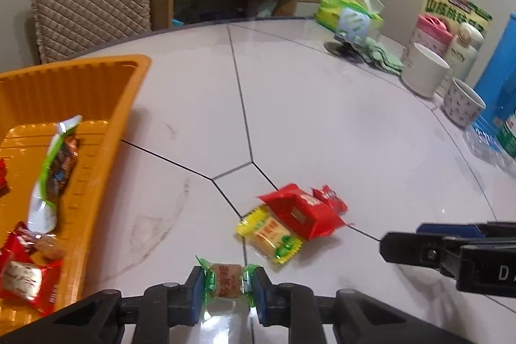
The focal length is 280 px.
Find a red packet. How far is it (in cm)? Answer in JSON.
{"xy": [302, 212], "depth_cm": 19.8}
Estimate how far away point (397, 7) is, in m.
0.823
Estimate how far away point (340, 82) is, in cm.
38.4
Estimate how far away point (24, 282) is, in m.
0.138
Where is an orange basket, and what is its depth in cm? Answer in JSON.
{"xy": [9, 121], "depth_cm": 24.6}
